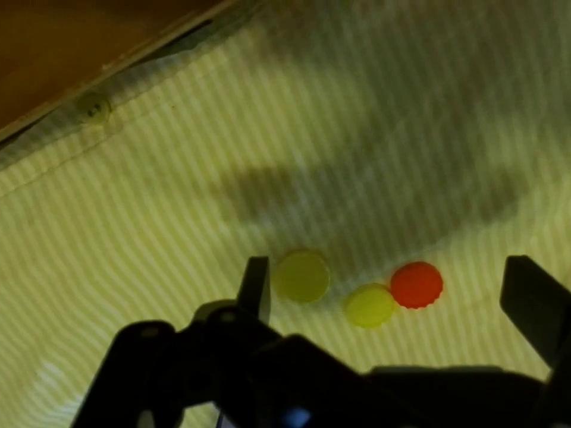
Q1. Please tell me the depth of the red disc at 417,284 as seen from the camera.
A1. 26.2 centimetres

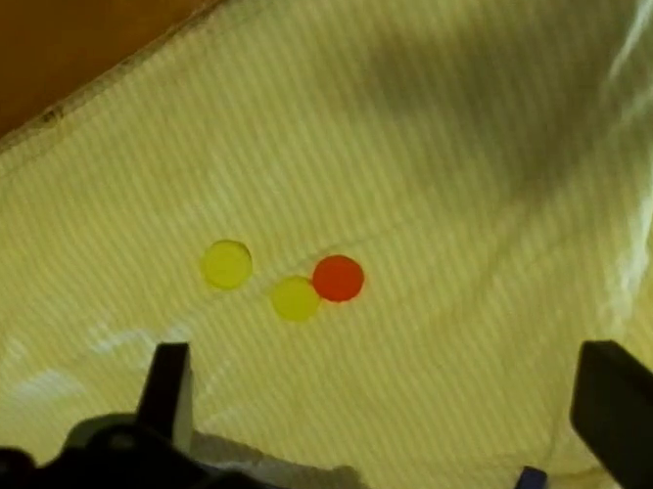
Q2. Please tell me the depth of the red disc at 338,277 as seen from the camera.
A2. 46.4 centimetres

